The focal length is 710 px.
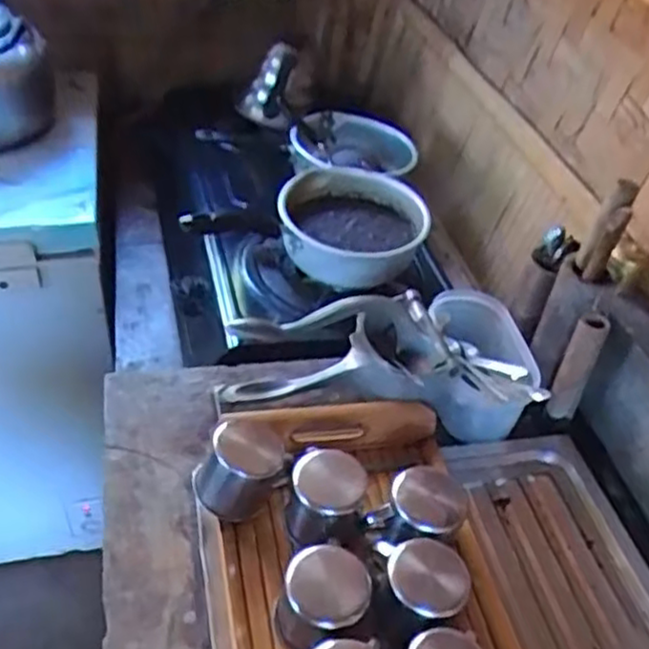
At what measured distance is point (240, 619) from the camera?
611mm

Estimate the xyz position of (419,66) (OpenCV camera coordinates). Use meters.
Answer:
(0.184, -0.501, 1.391)

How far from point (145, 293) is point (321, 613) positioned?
612 millimetres

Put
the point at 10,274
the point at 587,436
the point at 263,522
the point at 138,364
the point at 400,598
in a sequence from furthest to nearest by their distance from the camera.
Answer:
the point at 10,274 → the point at 138,364 → the point at 587,436 → the point at 263,522 → the point at 400,598

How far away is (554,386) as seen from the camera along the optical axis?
76.6 centimetres

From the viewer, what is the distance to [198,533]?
2.097 feet

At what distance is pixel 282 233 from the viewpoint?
91.8cm

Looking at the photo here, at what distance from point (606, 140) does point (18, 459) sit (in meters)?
1.147

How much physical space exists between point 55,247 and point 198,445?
18.10 inches

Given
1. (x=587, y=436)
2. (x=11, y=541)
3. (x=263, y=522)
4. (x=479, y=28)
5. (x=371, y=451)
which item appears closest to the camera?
(x=263, y=522)

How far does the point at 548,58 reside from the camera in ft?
3.312

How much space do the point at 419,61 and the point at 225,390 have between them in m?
0.919

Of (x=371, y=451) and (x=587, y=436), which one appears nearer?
(x=371, y=451)

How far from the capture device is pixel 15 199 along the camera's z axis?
3.472ft

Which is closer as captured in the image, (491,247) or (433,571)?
(433,571)

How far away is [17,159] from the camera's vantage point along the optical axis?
1.093 m

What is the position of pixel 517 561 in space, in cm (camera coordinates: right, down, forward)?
(18.0, 22.0, 66.3)

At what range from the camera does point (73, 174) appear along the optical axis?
107.5 centimetres

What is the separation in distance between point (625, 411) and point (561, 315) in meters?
0.125

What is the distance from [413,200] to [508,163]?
0.201 metres

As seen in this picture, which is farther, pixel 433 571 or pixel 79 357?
pixel 79 357

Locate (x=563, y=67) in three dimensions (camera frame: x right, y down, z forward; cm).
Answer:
(33.0, -35.5, 99.1)

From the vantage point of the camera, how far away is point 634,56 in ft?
2.791
